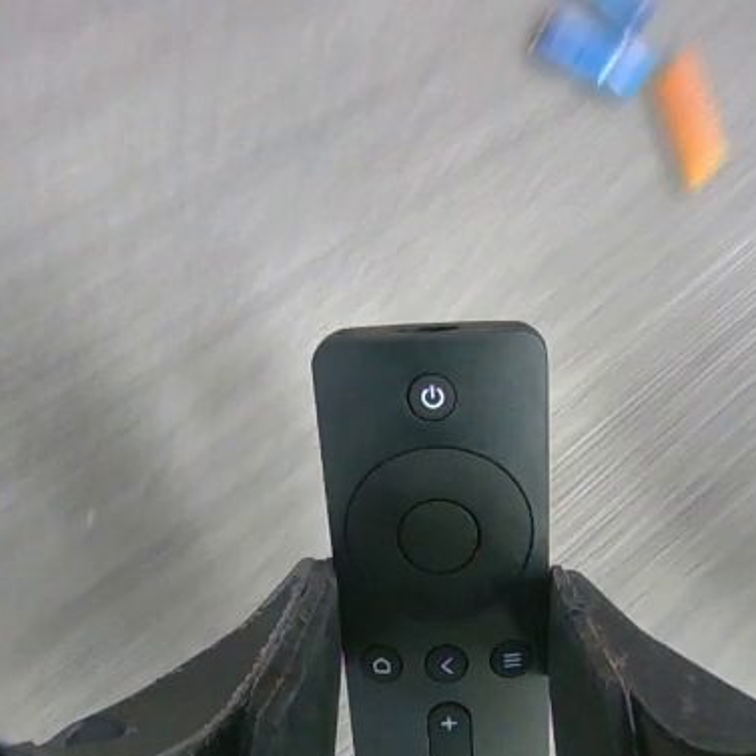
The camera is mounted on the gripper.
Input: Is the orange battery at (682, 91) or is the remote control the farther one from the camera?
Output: the orange battery
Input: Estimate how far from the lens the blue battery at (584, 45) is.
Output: roughly 0.286m
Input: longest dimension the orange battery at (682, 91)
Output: roughly 0.046m
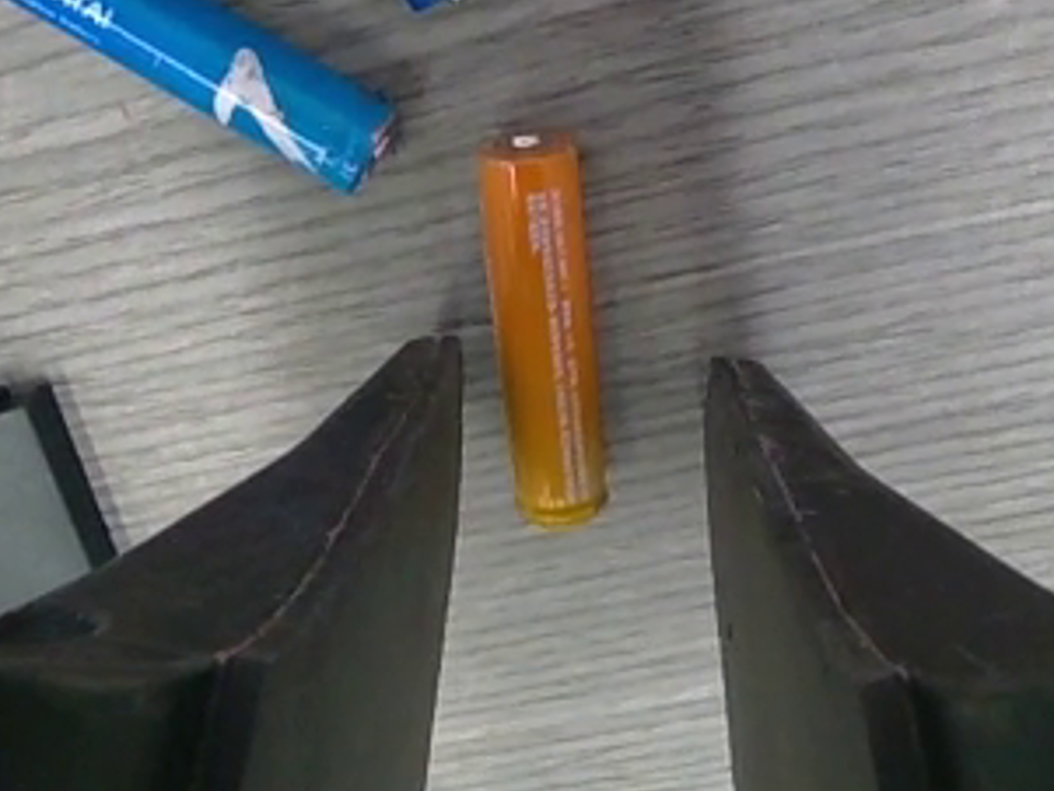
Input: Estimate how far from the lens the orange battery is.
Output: roughly 0.136m
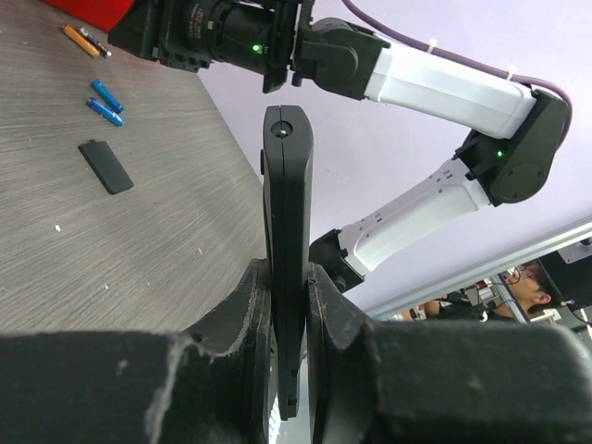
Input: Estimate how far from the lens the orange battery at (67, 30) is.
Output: roughly 0.415m
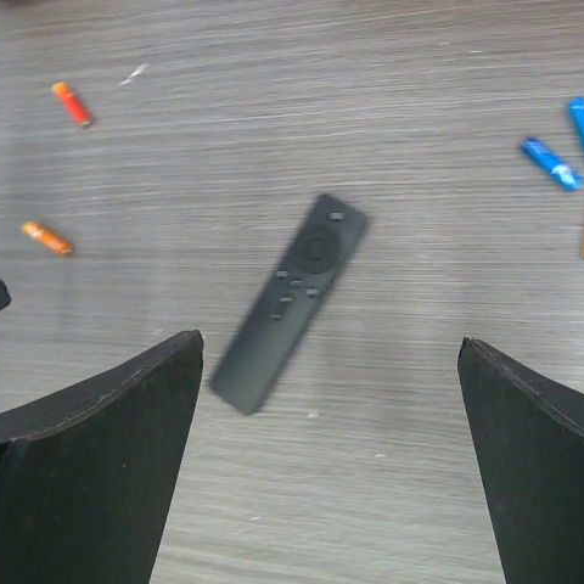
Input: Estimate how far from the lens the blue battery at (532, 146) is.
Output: roughly 0.285m
